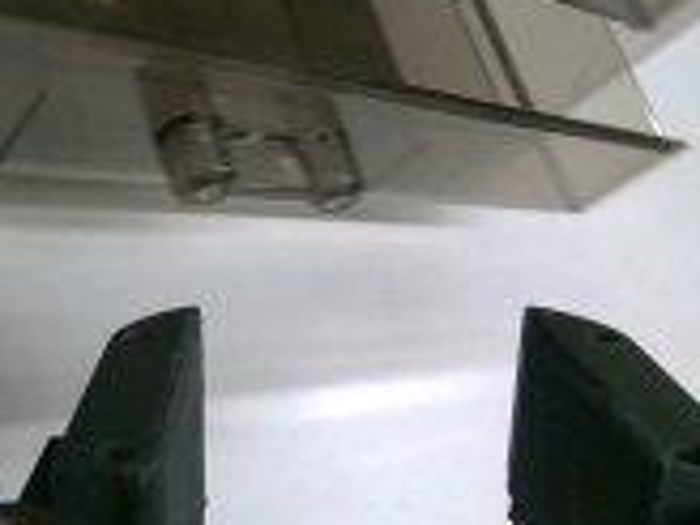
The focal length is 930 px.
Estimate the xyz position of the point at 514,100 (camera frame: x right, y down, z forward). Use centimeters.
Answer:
(3.6, -3.6, 21.5)

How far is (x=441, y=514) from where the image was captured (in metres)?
0.213

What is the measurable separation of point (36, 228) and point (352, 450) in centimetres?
8.2

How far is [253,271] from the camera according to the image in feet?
0.683

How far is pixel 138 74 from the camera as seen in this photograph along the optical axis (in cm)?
15.2

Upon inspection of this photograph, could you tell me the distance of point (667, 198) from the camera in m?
0.374

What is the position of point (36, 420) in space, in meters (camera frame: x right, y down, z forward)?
(-0.055, 0.028, 0.157)

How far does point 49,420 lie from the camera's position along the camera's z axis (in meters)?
0.159

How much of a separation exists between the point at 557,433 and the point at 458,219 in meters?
0.181

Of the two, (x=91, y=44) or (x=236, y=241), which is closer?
(x=91, y=44)

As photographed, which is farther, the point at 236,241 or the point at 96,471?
the point at 236,241

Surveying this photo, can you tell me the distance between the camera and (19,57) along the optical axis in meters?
0.140

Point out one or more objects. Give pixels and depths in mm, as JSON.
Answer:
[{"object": "box", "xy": [19, 49], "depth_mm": 138}]

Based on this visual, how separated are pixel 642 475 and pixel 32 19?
0.105m

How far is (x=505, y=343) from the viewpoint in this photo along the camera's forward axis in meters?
0.259

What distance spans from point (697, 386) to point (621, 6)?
16.7 centimetres

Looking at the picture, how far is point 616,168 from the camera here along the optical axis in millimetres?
218
